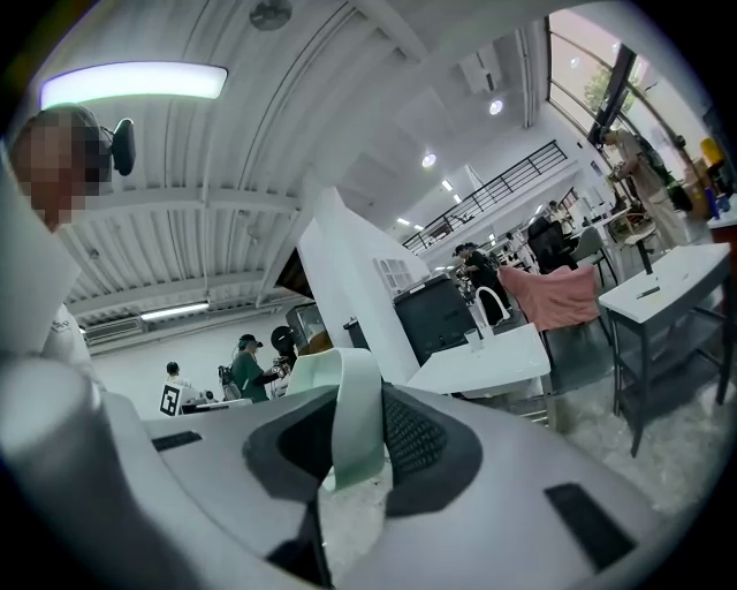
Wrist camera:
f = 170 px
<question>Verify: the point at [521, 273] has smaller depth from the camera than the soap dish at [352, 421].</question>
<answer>nope</answer>
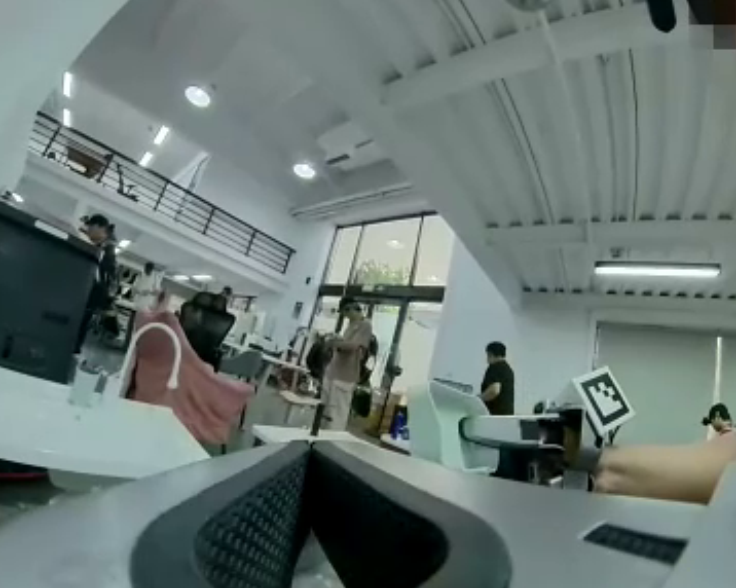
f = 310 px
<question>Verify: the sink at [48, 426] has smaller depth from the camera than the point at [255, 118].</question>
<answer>yep</answer>
